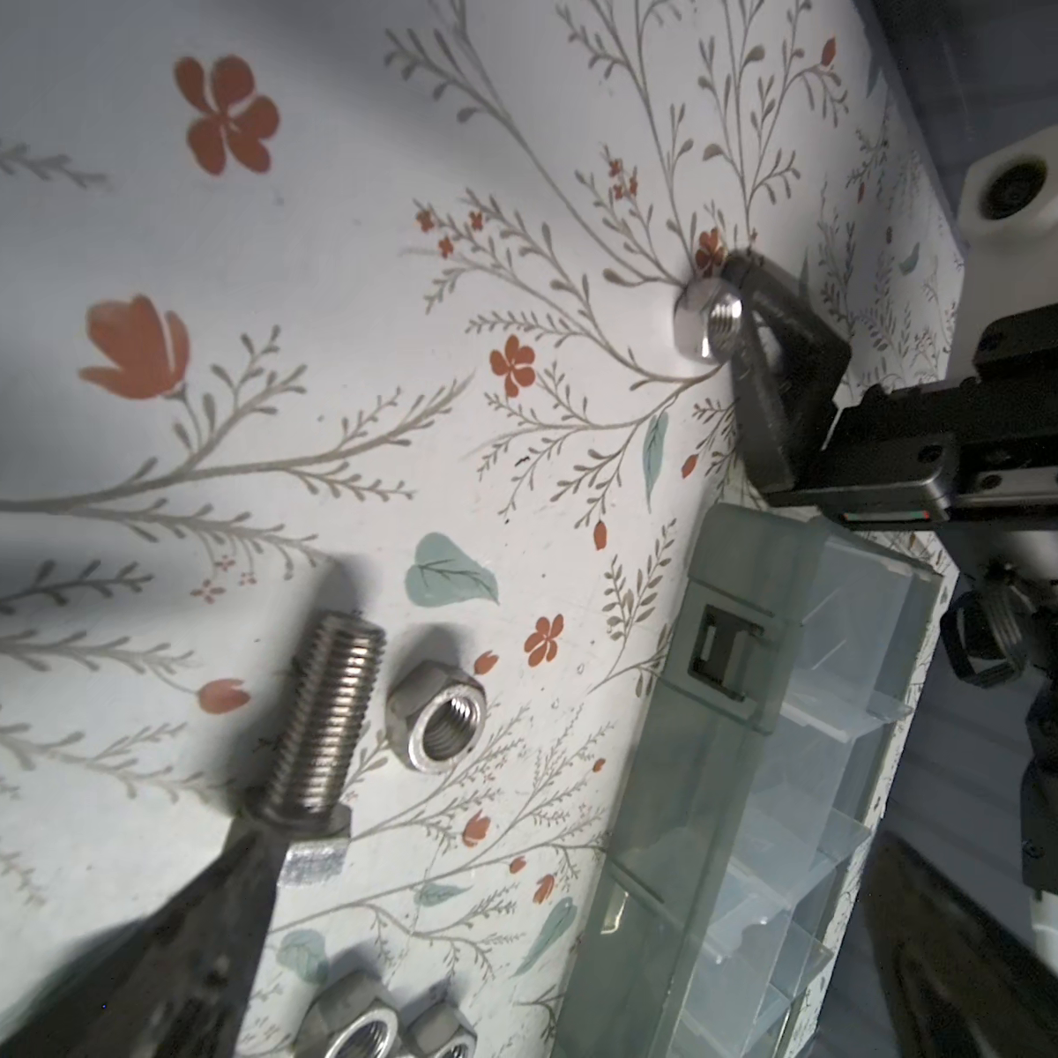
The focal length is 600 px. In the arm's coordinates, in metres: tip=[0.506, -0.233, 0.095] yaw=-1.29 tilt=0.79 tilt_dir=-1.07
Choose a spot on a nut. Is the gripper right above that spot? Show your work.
Nut: pixel (434, 725)
Where the gripper would land: (375, 712)
Offset right in the picture ~ 0.019 m
Offset up in the picture ~ -0.015 m
Picture right, in the arm's axes = (cos(yaw), sin(yaw)) = (cos(-1.29), sin(-1.29)) = (0.277, -0.961)
Picture up, in the arm's axes = (-sin(yaw), cos(yaw)) = (0.961, 0.277)
Move = offset right * picture right + offset up * picture up = 0.019 * (0.277, -0.961) + (-0.015) * (0.961, 0.277) = (-0.009, -0.022) m
Target = tip + move = (0.506, -0.233) + (-0.009, -0.022) = (0.497, -0.255) m
Length of the move = sqrt((-0.009)**2 + (-0.022)**2) = 0.024 m
Lined up (within 0.02 m)? 0.024 >= 0.02, so no
